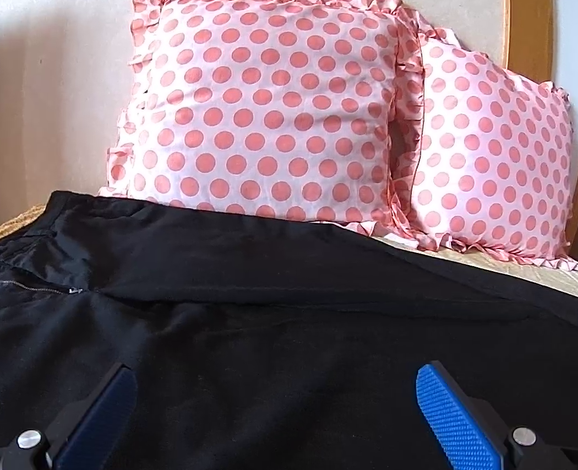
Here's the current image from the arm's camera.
- In the actual world, point column 262, row 453 is how far from point column 76, row 16? Answer in cm. Use a full sentence.
- From point column 262, row 453 to point column 76, row 16 it is 77.0 cm.
- Please tell me the depth of point column 312, row 358 as seen from the camera. Answer in cm. Use a full sentence.
- The image puts point column 312, row 358 at a depth of 22.7 cm.
- Which sits closer to the camera, point column 466, row 360 or point column 231, row 268, in this frame? Use a full sentence.
- Comparing point column 466, row 360 with point column 231, row 268, the nearer to the camera is point column 466, row 360.
